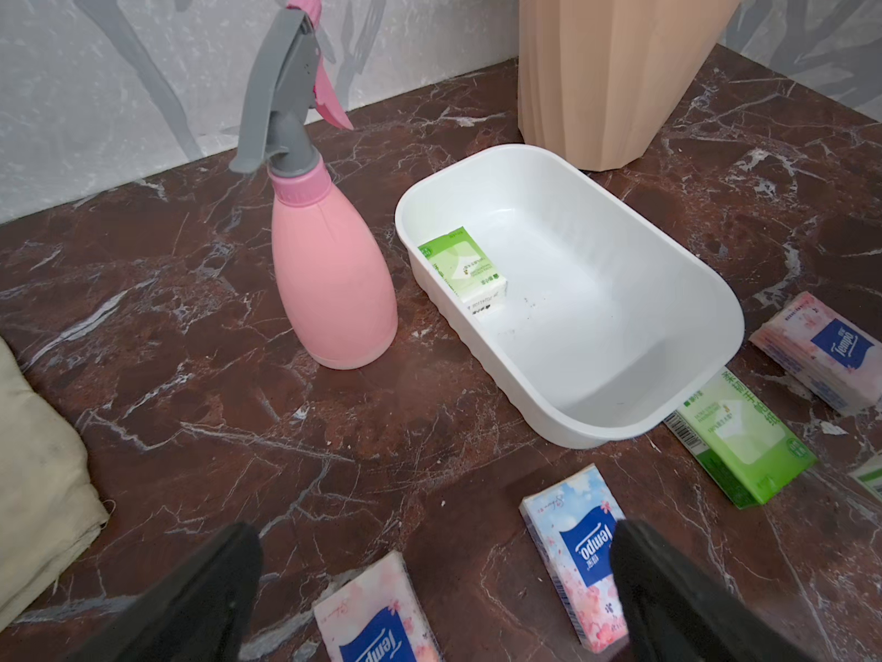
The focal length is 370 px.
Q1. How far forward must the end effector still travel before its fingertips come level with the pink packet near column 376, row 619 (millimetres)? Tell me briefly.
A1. 46 millimeters more.

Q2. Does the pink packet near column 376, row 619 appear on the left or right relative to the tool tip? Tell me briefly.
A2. Confirmed: left.

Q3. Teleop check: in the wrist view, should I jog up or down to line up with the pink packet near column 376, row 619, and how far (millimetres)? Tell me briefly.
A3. Target offset 127 millimeters down.

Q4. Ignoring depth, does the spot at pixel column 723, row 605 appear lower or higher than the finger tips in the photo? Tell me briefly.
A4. In the photo, the spot at pixel column 723, row 605 appears lower than the finger tips.

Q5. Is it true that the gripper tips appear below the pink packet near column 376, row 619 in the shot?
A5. No.

